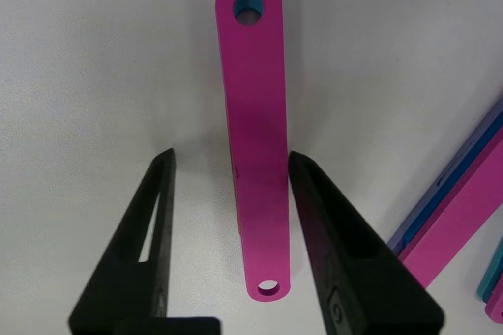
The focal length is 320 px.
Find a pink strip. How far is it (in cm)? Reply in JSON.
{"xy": [251, 43], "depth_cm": 9.7}
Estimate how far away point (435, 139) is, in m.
0.122
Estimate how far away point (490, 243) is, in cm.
14.4
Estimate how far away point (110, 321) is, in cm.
6.3
